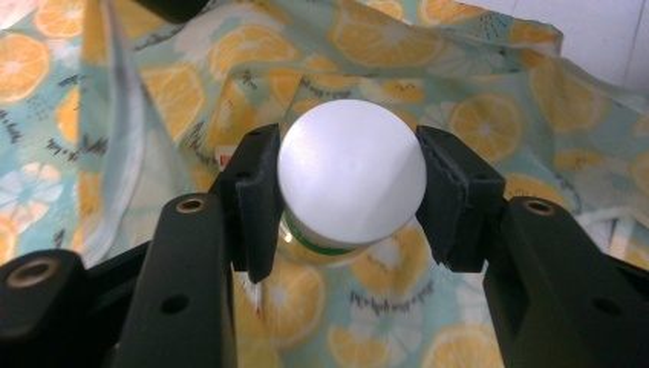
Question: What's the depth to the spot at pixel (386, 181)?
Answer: around 0.083m

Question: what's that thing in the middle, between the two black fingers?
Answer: a container with a white lid

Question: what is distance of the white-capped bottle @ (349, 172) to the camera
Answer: around 0.083m

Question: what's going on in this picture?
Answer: a black two-fingered gripper is positioned around a container with a round white lid, over a cloth printed with orange slices.

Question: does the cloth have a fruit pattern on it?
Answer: yes, citrus slices

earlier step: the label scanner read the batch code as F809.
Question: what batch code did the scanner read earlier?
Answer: the scanner read batch code F809.

